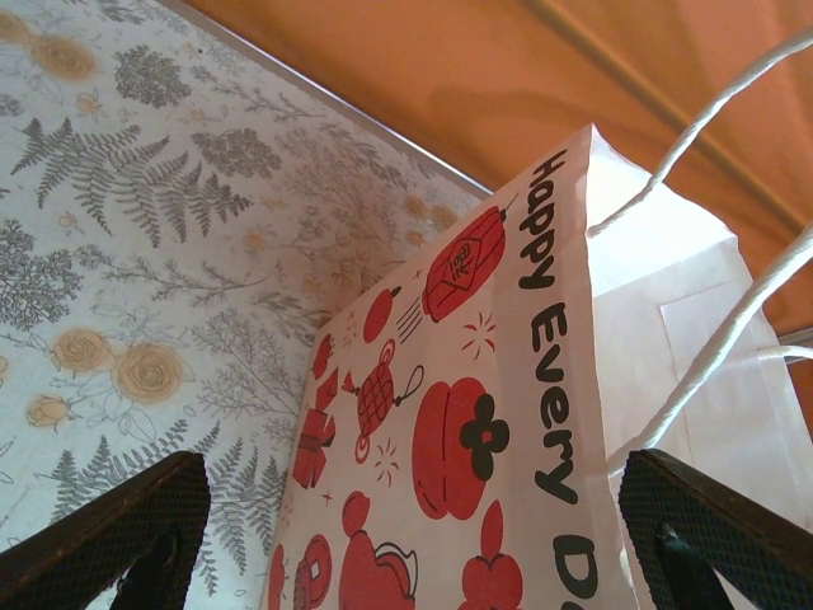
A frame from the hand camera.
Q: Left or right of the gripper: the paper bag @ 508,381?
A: right
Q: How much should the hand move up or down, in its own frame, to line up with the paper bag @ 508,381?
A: down 34 mm
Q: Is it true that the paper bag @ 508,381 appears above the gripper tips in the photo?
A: yes
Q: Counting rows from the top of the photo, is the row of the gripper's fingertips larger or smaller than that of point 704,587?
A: smaller
